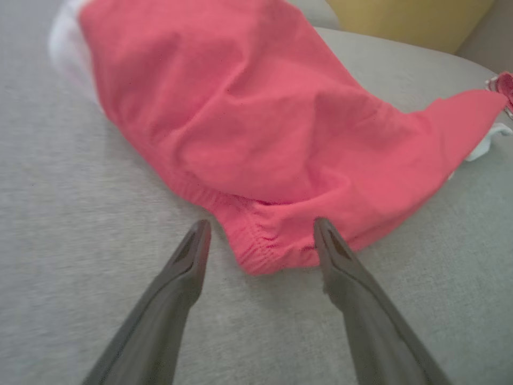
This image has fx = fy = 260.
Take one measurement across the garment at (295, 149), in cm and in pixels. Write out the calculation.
True span ≈ 19.4 cm
Opposite edges: (91, 61), (421, 204)
Apparent span = √((421 − 91)² + (204 − 61)²) = 360 px
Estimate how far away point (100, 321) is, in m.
0.114
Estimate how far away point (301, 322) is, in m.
0.139
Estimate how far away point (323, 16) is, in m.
0.581
